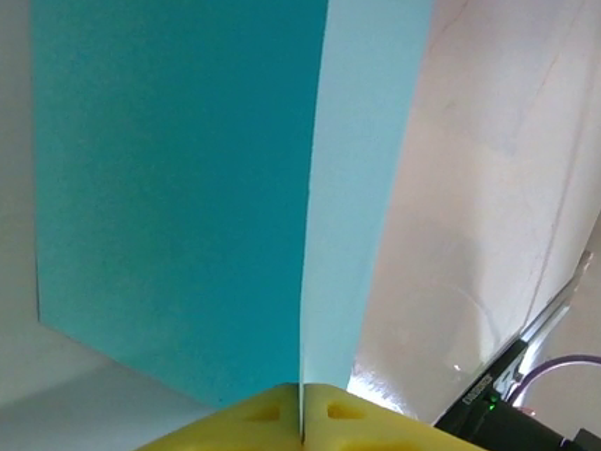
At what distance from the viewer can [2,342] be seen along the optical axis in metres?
0.09

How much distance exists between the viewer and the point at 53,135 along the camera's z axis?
8.1cm

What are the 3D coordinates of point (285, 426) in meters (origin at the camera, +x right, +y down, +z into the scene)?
(-0.002, 0.028, 0.076)

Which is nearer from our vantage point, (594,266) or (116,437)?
(116,437)

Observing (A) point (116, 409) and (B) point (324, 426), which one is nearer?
(B) point (324, 426)

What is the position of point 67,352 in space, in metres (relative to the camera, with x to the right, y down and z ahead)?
(-0.045, 0.024, 0.106)

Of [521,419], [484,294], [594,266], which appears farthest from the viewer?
[594,266]

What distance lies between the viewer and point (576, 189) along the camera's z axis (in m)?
0.41

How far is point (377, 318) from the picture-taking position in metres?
0.22

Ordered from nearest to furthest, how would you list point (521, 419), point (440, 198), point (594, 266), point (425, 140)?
point (425, 140) → point (440, 198) → point (521, 419) → point (594, 266)

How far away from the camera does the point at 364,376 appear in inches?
9.22

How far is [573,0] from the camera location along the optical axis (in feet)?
0.80

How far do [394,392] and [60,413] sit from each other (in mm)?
194

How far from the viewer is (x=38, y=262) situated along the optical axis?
9.3 cm

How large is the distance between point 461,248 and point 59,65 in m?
0.22

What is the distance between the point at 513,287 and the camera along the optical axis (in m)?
0.38

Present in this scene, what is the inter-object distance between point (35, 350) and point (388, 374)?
0.19 m

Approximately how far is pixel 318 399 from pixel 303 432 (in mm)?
10

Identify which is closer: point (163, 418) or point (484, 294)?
point (163, 418)

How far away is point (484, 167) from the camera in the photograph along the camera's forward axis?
0.24 m

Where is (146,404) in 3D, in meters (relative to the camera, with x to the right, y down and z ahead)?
(-0.036, 0.042, 0.130)

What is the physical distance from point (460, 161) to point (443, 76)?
0.164 ft
